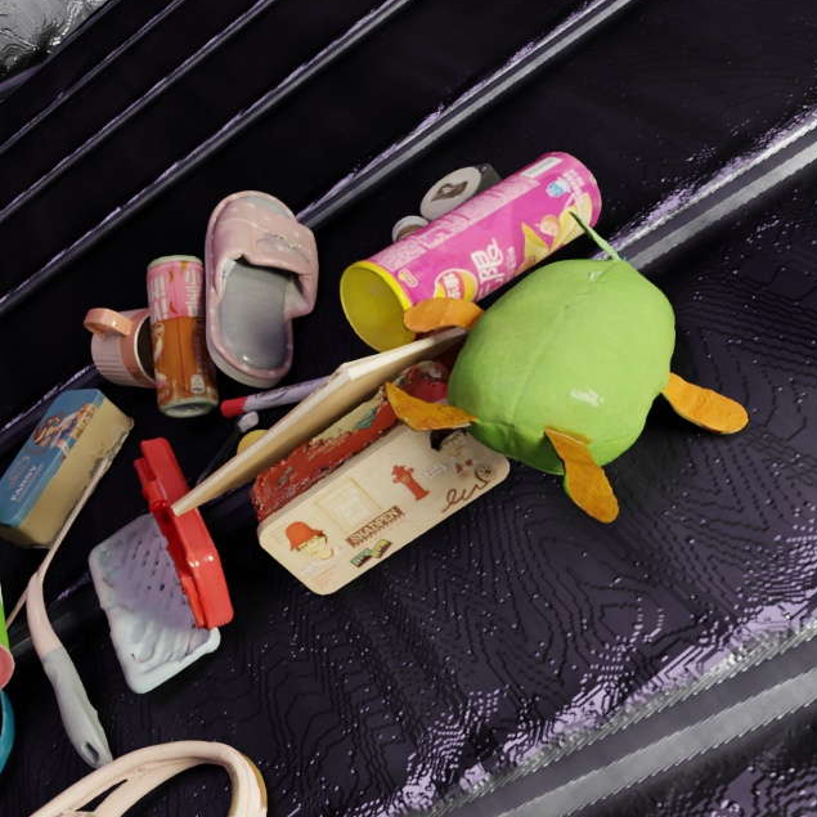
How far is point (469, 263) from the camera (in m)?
0.84
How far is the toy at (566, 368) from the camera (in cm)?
74.0
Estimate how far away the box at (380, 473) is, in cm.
82.7
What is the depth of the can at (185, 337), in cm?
112.8
